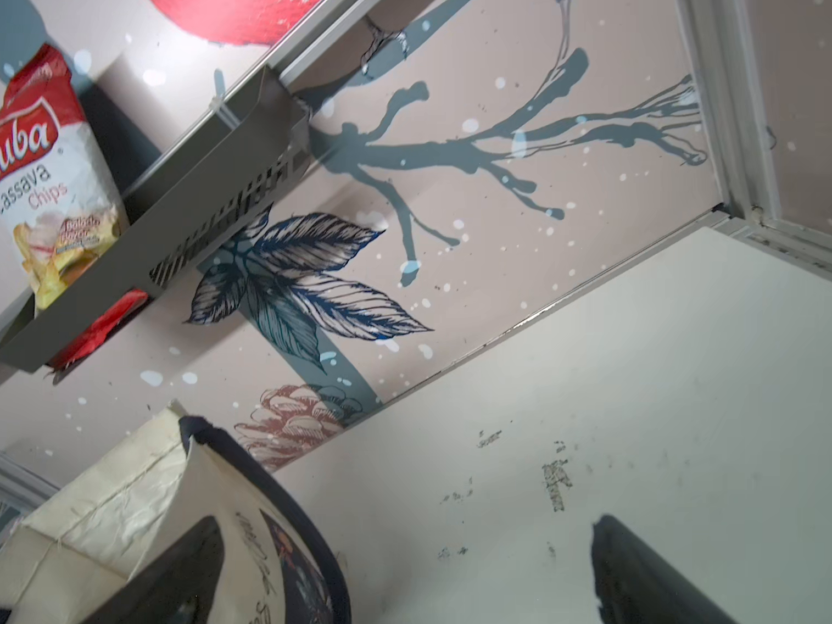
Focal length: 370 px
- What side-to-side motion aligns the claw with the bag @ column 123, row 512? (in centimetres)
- left by 24.9 cm
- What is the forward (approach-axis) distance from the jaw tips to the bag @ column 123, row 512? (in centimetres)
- about 15.4 cm
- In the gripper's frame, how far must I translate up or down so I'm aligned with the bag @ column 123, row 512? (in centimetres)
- down by 19.2 cm
